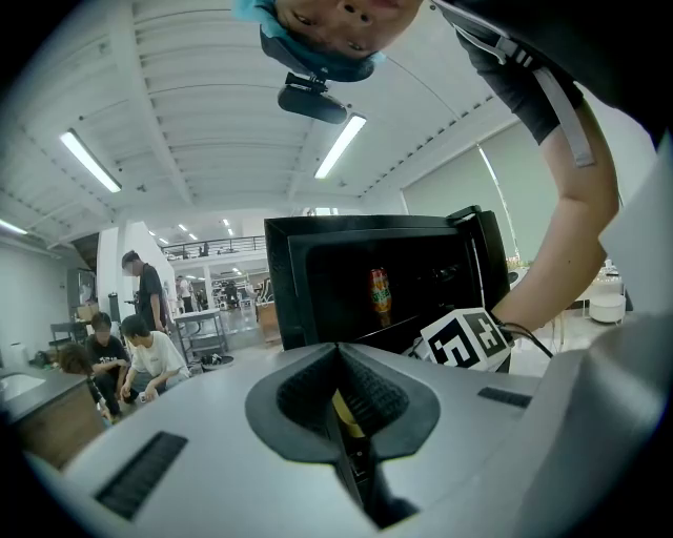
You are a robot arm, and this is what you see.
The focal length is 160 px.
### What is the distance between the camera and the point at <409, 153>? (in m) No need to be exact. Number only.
2.75

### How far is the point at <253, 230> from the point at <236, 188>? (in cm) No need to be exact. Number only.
154

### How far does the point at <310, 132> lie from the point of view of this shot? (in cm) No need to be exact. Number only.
195

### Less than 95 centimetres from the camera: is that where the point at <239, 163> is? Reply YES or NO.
NO

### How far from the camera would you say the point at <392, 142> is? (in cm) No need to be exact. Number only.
243

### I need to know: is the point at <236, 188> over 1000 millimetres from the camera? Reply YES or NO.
YES

